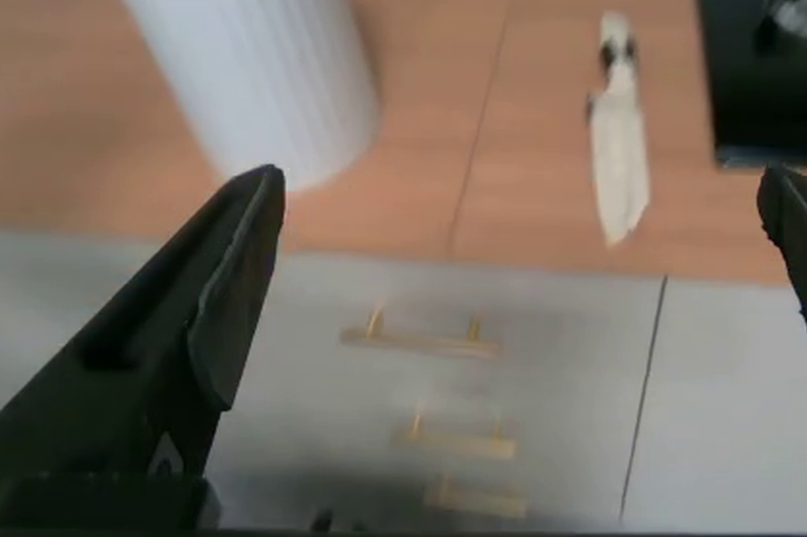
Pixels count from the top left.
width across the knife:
1.7 in
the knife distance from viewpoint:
19.7 in
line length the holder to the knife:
11.2 in
